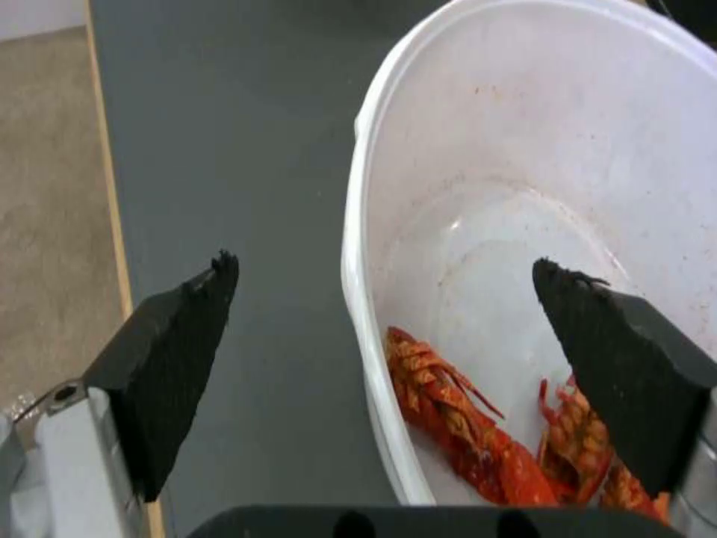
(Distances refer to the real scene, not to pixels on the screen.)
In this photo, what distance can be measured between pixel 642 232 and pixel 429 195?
129 millimetres

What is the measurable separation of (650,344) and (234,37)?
0.258 meters

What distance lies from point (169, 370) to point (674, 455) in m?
0.113

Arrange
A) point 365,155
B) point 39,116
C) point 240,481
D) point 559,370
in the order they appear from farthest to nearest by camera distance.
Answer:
1. point 39,116
2. point 559,370
3. point 240,481
4. point 365,155

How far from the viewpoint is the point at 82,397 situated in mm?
68

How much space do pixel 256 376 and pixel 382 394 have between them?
103mm

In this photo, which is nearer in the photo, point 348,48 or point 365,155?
point 365,155

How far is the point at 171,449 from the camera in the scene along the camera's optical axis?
84 millimetres

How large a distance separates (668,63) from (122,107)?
295mm

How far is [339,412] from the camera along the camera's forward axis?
0.180 meters

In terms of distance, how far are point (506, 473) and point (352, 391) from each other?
3.03 inches

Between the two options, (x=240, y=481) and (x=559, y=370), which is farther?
(x=559, y=370)

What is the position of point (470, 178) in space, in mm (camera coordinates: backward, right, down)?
(-235, 71, -43)

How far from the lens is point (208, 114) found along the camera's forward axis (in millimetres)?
221

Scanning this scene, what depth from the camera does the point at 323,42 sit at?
25.8 cm

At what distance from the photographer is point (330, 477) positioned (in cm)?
17.0

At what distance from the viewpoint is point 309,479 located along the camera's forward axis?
0.168 meters

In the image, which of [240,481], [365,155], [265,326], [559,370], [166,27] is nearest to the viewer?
[365,155]

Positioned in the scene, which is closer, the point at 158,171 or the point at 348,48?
the point at 158,171

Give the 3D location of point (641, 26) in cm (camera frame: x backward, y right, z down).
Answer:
(-17.4, 13.6, -8.7)

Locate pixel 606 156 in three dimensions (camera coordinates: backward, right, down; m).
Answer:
(-0.213, 0.146, -0.049)

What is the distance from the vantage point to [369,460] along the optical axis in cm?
17.5

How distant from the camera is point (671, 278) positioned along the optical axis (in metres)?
0.209
